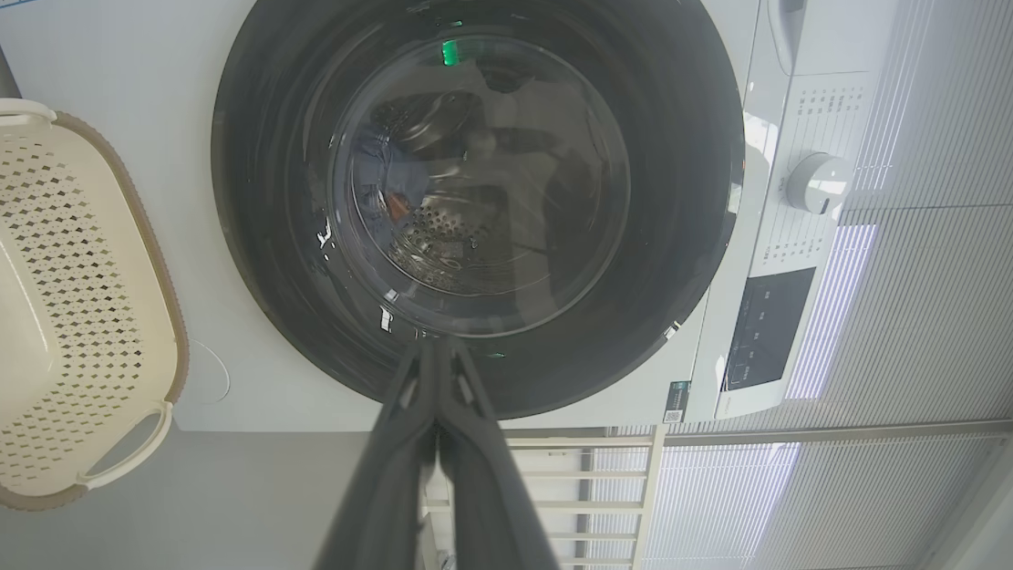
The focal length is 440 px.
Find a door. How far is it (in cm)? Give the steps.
Location: (686, 132)
Endpoints: (214, 183), (739, 183)
Size in pixels = 739 - 214 = 525 px
Physical size ≈ 43.1 cm
Depth = focal length · physical size / size in pixels = 440 · 43.1 / 525 = 36.1 cm
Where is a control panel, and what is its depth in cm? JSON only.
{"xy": [763, 327], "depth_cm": 44.4}
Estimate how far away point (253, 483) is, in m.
0.778
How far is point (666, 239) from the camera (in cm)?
38.4
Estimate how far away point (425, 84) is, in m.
0.390
